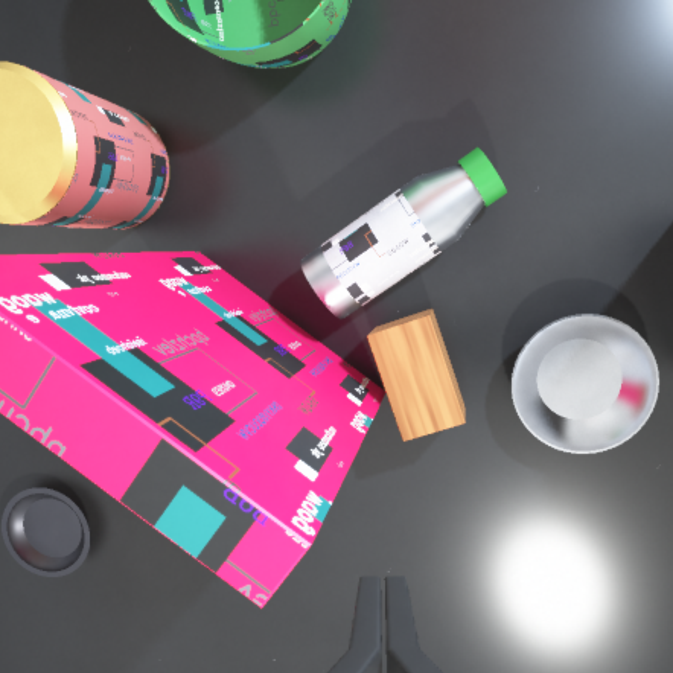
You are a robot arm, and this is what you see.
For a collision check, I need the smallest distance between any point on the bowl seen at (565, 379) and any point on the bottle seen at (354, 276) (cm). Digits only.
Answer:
7
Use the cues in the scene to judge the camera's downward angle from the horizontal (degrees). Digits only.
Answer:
77
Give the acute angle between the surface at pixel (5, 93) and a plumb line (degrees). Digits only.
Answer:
90
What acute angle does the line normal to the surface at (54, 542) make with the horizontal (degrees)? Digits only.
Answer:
90
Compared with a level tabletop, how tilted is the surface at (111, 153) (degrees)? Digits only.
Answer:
90
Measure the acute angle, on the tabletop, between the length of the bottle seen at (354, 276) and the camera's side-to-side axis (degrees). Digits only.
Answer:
35
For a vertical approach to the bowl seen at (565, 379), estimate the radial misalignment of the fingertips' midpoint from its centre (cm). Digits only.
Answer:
9
